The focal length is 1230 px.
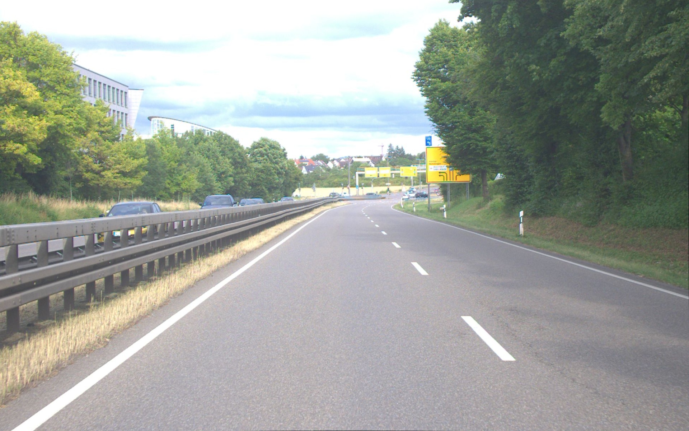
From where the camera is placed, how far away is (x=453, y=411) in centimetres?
873

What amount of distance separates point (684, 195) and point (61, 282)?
2974 cm

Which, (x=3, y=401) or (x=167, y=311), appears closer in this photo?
(x=3, y=401)

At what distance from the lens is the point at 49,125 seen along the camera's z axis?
75.3 meters

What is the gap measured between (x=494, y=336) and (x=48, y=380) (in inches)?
204

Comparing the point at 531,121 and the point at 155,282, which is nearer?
the point at 155,282

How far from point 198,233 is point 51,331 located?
42.5 feet

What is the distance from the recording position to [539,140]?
57185mm

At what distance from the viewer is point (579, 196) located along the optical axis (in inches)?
2243

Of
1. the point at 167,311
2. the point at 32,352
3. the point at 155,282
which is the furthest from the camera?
the point at 155,282

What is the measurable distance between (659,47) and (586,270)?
668cm

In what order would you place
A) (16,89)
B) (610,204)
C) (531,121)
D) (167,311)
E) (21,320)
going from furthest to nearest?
(16,89), (531,121), (610,204), (167,311), (21,320)

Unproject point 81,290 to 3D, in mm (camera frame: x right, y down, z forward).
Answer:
(-3309, 1003, 15582)

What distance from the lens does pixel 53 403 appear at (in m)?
8.97

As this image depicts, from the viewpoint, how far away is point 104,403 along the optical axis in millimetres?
8999

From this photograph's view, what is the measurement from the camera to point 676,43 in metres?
28.4

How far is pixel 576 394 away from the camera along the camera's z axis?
9403 millimetres

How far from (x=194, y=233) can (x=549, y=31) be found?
22642 mm

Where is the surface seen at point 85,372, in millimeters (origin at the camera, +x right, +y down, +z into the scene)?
(-2189, 1367, 10483)

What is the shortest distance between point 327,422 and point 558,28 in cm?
3982

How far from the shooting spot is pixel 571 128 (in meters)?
54.3

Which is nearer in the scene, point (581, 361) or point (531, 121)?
point (581, 361)

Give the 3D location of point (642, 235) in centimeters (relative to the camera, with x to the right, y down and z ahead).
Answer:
(961, 79, 3932)
